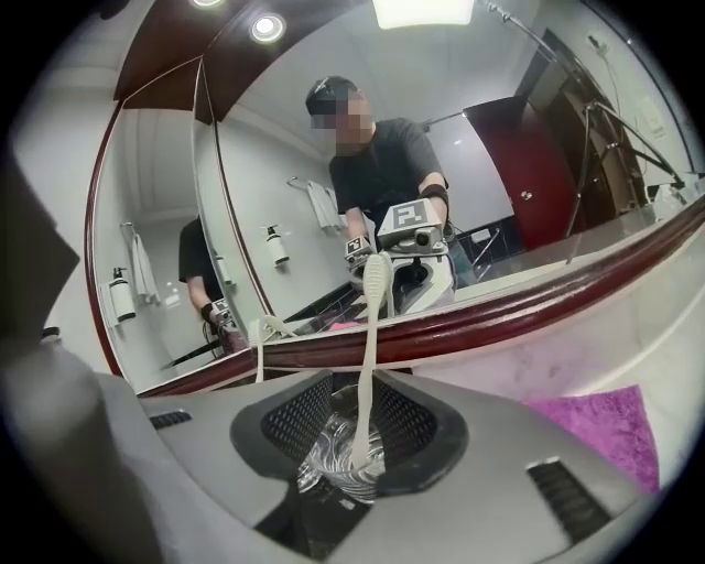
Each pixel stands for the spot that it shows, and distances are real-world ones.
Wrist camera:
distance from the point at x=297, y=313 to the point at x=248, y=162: 0.823 m
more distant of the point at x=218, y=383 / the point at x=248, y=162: The point at x=248, y=162
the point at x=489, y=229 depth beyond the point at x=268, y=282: 1.066 m
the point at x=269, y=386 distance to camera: 0.075 m
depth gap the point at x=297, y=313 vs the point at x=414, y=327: 0.597 m
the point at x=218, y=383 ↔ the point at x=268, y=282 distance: 0.461 m
